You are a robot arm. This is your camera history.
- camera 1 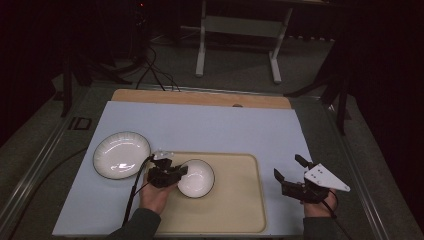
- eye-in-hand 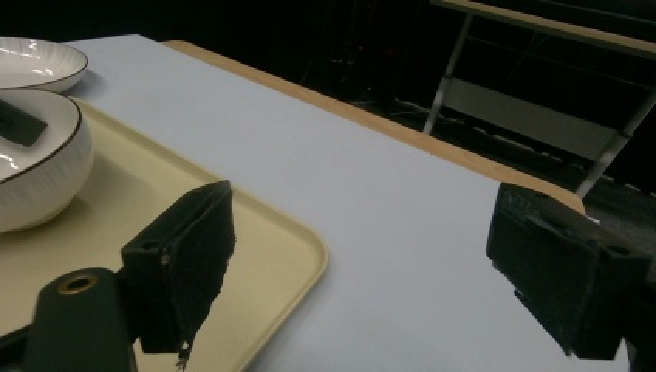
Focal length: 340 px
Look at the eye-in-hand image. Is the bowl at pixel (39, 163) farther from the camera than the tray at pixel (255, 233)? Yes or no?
no
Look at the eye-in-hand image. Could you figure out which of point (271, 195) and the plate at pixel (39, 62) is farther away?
the plate at pixel (39, 62)
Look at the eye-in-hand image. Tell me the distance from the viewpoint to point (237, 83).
0.529 metres
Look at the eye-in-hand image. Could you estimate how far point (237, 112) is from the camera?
0.449 metres
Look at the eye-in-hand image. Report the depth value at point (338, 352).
0.210 metres
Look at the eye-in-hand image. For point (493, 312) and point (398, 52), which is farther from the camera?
point (398, 52)
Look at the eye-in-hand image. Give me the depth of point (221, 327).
0.208 metres
